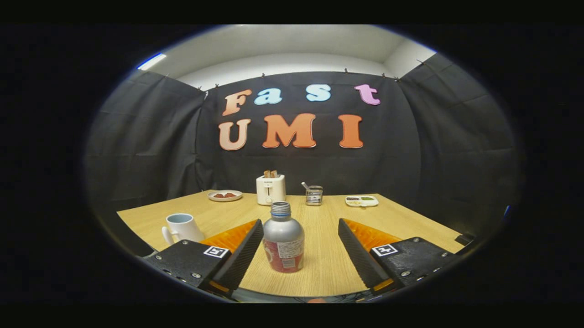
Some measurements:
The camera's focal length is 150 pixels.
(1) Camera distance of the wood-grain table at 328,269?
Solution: 22.5 cm
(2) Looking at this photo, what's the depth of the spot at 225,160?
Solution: 109.7 cm
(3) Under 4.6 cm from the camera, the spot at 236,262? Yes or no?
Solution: no
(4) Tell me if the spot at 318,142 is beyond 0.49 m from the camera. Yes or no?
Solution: yes
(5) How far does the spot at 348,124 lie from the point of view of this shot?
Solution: 92.4 cm
